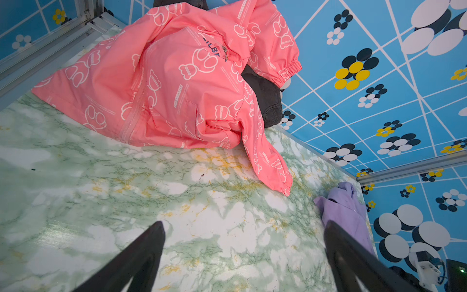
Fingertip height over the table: 27.0 centimetres
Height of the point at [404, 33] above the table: 38.8 centimetres
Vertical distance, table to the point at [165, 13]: 15.5 centimetres
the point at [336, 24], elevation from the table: 30.8 centimetres
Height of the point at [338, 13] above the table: 32.2 centimetres
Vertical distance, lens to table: 35.9 centimetres
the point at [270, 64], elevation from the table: 17.1 centimetres
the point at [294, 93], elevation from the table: 11.9 centimetres
